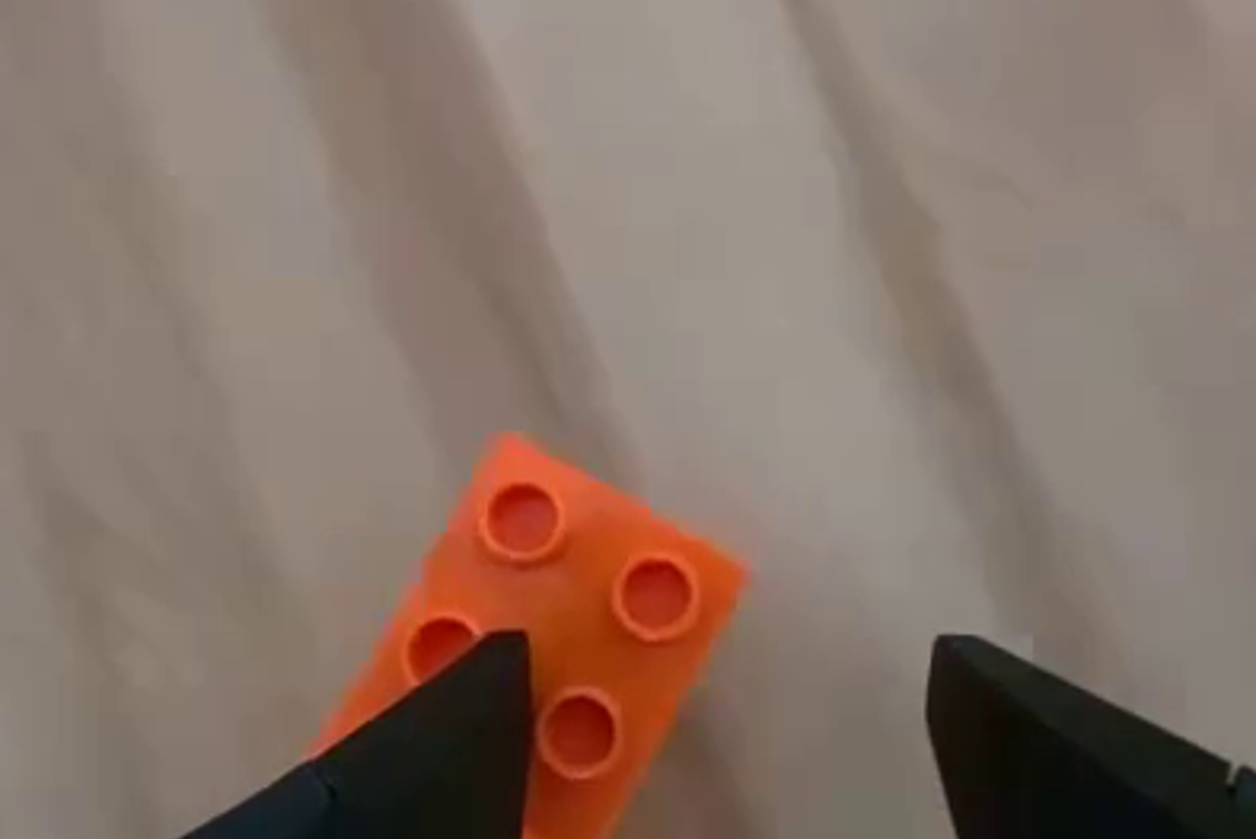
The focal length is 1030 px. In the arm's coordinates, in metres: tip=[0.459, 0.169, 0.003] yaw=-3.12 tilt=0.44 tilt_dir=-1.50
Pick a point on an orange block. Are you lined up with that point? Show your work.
Orange block: at (530, 671)
Where the gripper would land: (728, 675)
Error right in the image ≈ -0.019 m
Error up in the image ≈ 0.001 m
Image right, in the arm's axes = (cos(yaw), sin(yaw)) = (cos(-3.12), sin(-3.12)) = (-1.000, -0.022)
Image up, in the arm's axes = (-sin(yaw), cos(yaw)) = (0.022, -1.000)
Move = error right × image right + error up × image up = -0.019 × (-1.000, -0.022) + 0.001 × (0.022, -1.000) = (0.019, -0.001) m
Goal = tip + move = (0.459, 0.169) + (0.019, -0.001) = (0.478, 0.168) m
Length of the move = √(0.019² + (-0.001)²) = 0.019 m
Lined up (within 0.02 m)? 0.019 < 0.02, so yes
